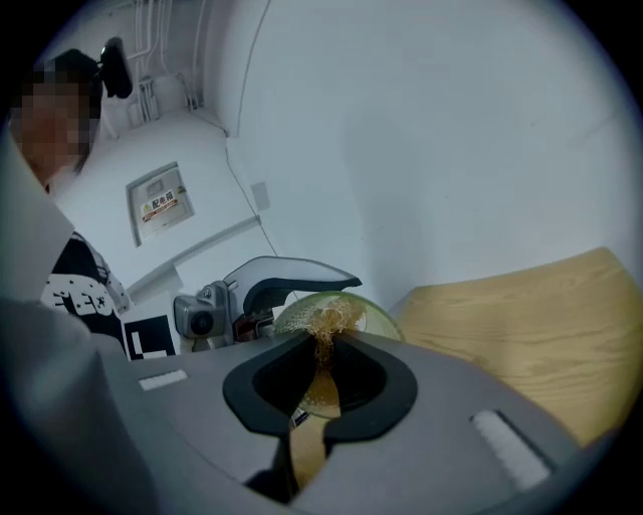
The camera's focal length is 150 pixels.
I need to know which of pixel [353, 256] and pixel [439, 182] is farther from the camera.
pixel [353, 256]
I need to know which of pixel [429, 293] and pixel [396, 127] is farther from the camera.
pixel [429, 293]
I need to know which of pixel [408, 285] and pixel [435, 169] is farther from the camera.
pixel [408, 285]
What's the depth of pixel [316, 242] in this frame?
32.2 inches
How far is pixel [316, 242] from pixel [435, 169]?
24.7 inches
